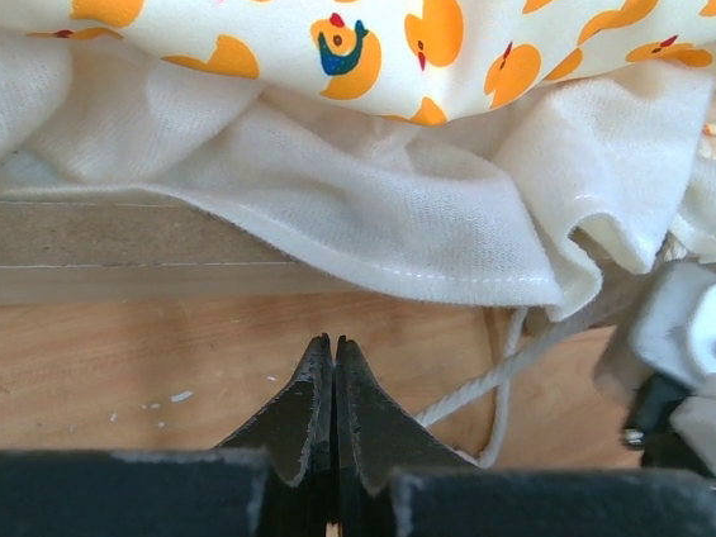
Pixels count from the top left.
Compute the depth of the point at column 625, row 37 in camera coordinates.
Roughly 123 mm.

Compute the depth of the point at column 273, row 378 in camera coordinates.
Roughly 235 mm.

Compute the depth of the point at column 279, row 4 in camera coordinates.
Roughly 97 mm.

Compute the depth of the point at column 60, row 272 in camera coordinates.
Roughly 107 mm.

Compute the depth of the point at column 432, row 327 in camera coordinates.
Roughly 275 mm.

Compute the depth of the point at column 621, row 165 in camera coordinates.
Roughly 137 mm.

